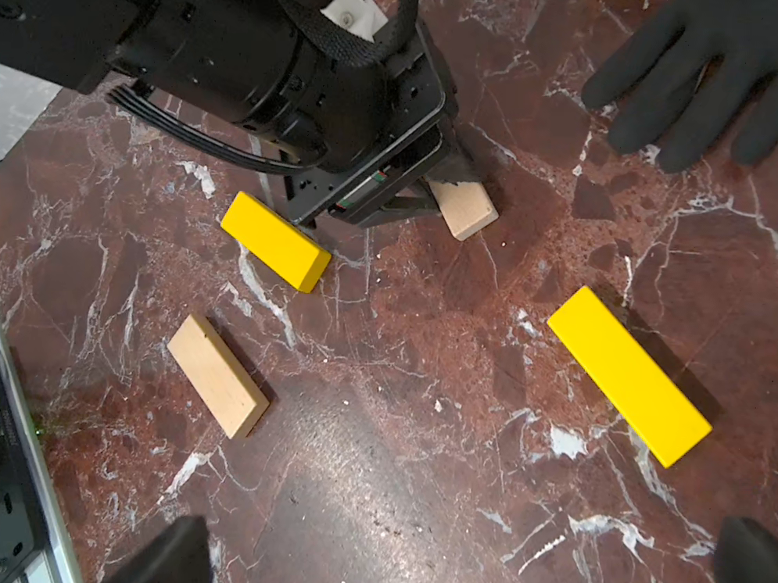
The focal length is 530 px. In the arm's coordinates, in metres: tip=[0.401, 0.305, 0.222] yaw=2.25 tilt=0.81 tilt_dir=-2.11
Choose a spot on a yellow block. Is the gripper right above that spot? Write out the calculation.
Yellow block: at (598, 340)
Where the gripper would land: (595, 447)
Offset right in the image ≈ 0.007 m
Offset up in the image ≈ 0.051 m
Image right, in the arm's axes = (cos(yaw), sin(yaw)) = (cos(2.25), sin(2.25)) = (-0.628, 0.778)
Image up, in the arm's axes = (-sin(yaw), cos(yaw)) = (-0.778, -0.628)
Move = offset right × image right + offset up × image up = 0.007 × (-0.628, 0.778) + 0.051 × (-0.778, -0.628) = (-0.044, -0.027) m
Target = tip + move = (0.401, 0.305) + (-0.044, -0.027) = (0.357, 0.278) m
Length of the move = √((-0.044)² + (-0.027)²) = 0.052 m
Lined up (within 0.02 m)? 0.052 ≥ 0.02, so no
